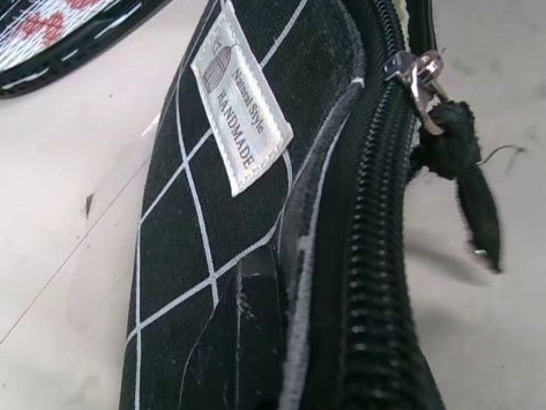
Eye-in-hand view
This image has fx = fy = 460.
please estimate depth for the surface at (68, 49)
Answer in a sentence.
The camera is separated from the surface at (68, 49) by 32.9 cm.
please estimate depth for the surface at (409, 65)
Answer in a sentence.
The camera is separated from the surface at (409, 65) by 8.4 cm.
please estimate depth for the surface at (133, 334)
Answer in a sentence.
The camera is separated from the surface at (133, 334) by 16.1 cm.
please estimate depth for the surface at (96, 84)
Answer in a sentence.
The camera is separated from the surface at (96, 84) by 31.3 cm.
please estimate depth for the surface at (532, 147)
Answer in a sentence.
The camera is separated from the surface at (532, 147) by 14.4 cm.
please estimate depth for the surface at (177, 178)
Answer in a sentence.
The camera is separated from the surface at (177, 178) by 18.6 cm.
